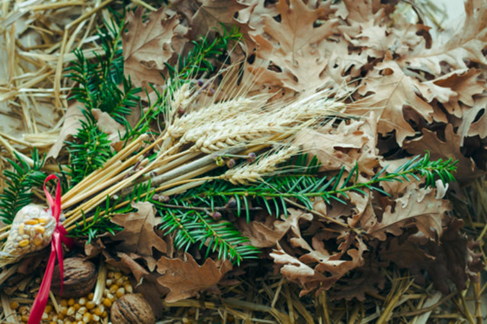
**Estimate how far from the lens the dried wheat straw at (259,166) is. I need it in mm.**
459 millimetres

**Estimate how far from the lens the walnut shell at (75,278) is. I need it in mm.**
476 millimetres

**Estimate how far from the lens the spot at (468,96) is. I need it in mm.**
507 millimetres

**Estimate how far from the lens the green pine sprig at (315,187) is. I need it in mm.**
471 millimetres

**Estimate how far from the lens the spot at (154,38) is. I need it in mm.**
525 millimetres

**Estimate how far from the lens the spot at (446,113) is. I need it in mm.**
530 millimetres

